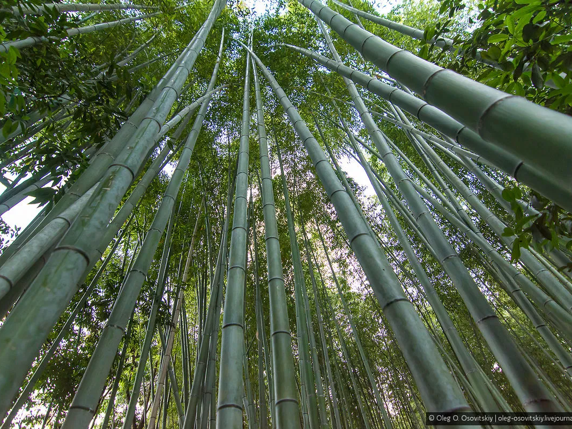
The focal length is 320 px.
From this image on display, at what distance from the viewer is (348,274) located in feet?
20.8

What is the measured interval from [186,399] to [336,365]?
70.0 inches

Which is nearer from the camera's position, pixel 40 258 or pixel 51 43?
pixel 40 258

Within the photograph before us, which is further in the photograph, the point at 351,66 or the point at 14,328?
the point at 351,66

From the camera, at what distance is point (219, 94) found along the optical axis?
16.9 feet

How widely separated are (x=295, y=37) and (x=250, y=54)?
1199 millimetres

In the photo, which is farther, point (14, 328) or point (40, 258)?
point (40, 258)

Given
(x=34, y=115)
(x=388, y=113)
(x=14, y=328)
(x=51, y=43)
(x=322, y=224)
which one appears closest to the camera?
(x=14, y=328)

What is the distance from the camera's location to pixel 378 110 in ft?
16.7

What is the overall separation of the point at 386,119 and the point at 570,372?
2342 millimetres

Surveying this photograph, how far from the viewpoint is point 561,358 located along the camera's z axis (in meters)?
2.23

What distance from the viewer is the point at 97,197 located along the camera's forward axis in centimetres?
110

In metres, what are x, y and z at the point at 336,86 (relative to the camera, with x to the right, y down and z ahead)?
(0.81, -2.05, 5.14)

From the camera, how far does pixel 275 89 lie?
97.6 inches

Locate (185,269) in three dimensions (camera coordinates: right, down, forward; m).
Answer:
(-1.11, 0.61, 3.52)

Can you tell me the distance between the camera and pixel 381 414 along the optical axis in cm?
355

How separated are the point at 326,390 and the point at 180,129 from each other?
4.55m

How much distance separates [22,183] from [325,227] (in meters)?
4.81

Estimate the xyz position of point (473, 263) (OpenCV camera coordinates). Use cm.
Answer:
(289, 76, 500)

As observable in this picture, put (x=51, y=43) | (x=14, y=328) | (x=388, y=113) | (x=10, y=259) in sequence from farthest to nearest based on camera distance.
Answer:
(x=388, y=113) > (x=51, y=43) > (x=10, y=259) > (x=14, y=328)

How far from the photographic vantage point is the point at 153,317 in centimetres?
262

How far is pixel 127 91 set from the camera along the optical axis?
191 centimetres

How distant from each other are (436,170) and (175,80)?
2982mm
